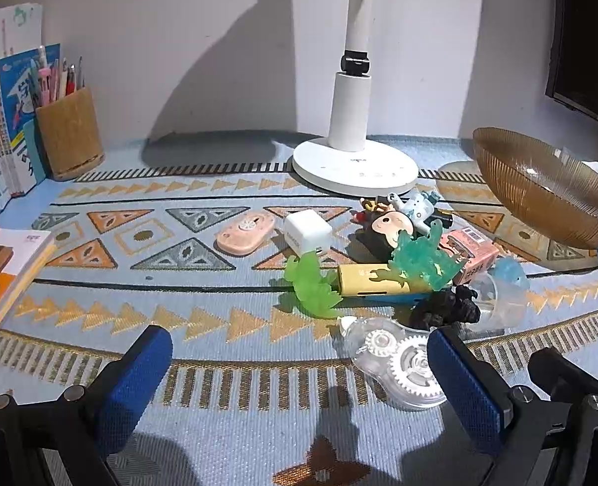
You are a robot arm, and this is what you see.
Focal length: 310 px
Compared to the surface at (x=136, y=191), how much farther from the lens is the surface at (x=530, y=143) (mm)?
56 millimeters

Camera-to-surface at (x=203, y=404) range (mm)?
140 millimeters

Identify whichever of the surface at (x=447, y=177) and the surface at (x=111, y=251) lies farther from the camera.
the surface at (x=447, y=177)

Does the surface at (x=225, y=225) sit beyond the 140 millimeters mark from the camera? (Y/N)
Y

